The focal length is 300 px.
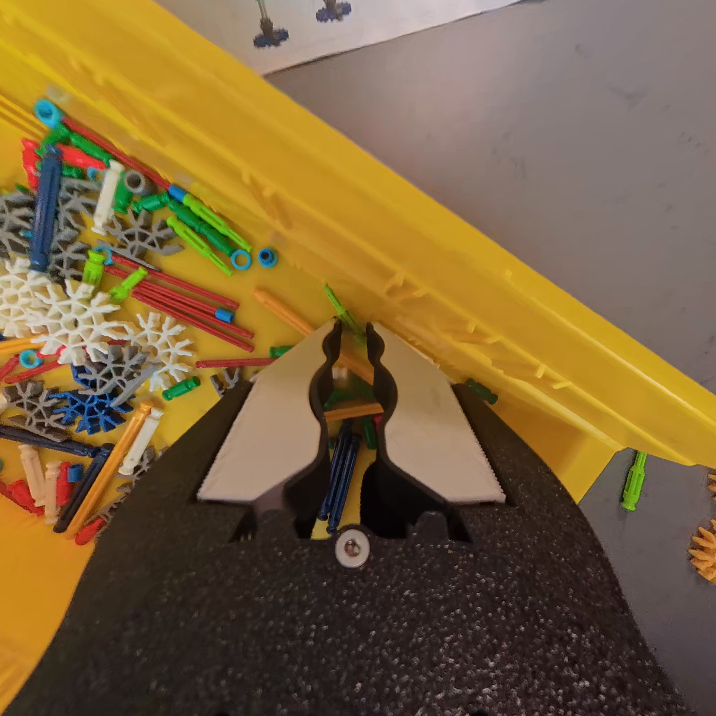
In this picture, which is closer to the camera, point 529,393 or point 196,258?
point 529,393

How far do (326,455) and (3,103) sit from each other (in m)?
0.19

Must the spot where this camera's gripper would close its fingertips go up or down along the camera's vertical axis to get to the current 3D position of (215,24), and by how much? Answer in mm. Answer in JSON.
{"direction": "up", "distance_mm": 134}

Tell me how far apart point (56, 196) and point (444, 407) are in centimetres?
18.9

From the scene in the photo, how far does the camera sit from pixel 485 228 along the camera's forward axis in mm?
151

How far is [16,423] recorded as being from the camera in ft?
0.48

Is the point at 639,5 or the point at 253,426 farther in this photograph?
the point at 639,5

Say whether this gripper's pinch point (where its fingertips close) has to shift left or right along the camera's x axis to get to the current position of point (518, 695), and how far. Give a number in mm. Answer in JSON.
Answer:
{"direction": "right", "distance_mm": 20}

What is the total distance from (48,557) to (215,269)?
0.16m

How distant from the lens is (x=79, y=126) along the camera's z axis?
0.443ft

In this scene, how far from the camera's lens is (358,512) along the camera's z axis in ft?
0.53

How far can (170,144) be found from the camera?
0.09 m

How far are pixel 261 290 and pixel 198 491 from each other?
10.1 cm

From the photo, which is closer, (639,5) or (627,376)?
(627,376)

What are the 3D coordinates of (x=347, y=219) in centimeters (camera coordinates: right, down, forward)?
(-0.2, -3.2, 7.0)

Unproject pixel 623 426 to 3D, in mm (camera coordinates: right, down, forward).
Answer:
(77, 20, 88)

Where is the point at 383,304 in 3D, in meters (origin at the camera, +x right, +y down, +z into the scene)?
(0.009, -0.020, 0.112)

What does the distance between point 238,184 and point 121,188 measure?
0.308ft

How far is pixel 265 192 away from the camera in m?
0.08

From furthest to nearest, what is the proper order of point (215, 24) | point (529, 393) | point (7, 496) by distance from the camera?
1. point (7, 496)
2. point (215, 24)
3. point (529, 393)

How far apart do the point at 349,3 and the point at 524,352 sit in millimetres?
175

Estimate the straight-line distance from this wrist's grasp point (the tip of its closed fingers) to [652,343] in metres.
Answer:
0.16

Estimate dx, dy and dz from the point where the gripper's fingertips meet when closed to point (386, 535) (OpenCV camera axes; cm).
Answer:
(1.5, 10.6, 0.2)

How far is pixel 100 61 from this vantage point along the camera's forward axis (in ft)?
0.22

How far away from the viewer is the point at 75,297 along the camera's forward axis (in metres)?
0.13

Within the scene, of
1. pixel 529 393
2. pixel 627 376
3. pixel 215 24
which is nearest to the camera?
pixel 627 376

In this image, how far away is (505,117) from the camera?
14.5cm
